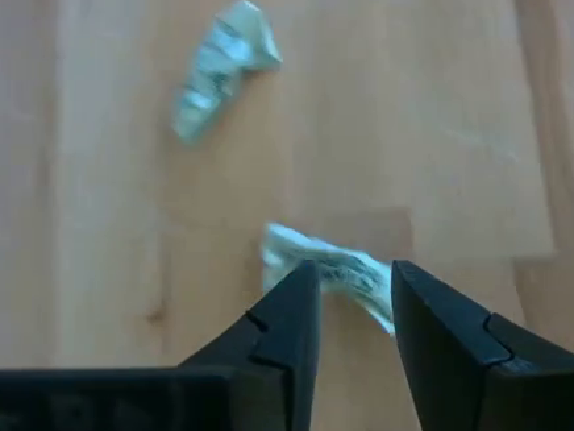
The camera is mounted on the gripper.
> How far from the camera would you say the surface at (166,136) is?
16.7 centimetres.
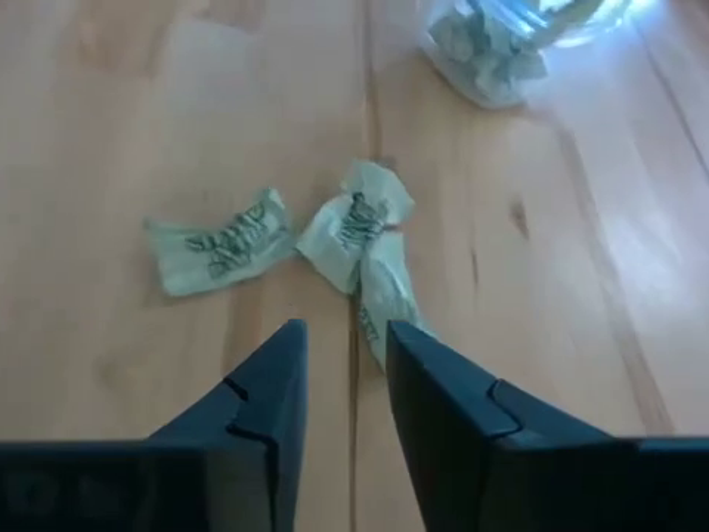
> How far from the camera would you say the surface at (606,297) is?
22.5 centimetres.
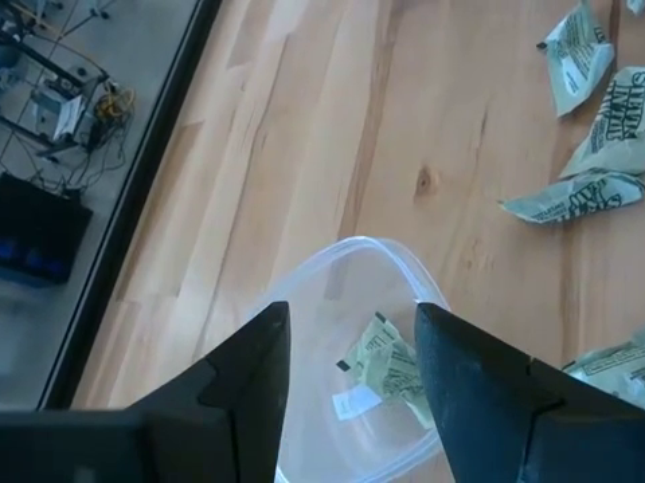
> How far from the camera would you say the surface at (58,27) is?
350.8 centimetres.
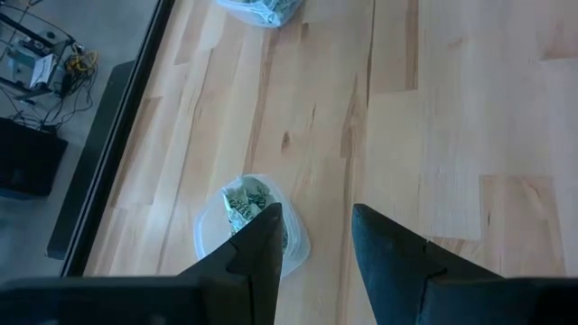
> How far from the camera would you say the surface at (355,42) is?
30.9 centimetres.
